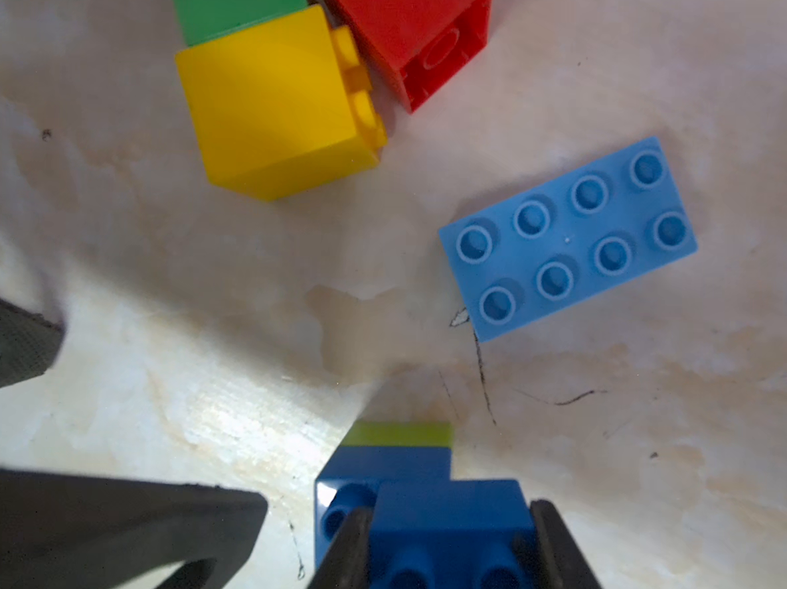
### If the arm must approach the small blue brick at (x=596, y=228) from the side without crossing over the blue square brick at (x=360, y=465) in the image, should it come from the left or right?
right

### If this photo were flipped horizontally, which side would the small blue brick at (x=596, y=228) be on, right or left?
left

### Trimming the picture strip by strip from its top, does the blue square brick at (x=360, y=465) survive longer than the small blue brick at (x=596, y=228)?
yes

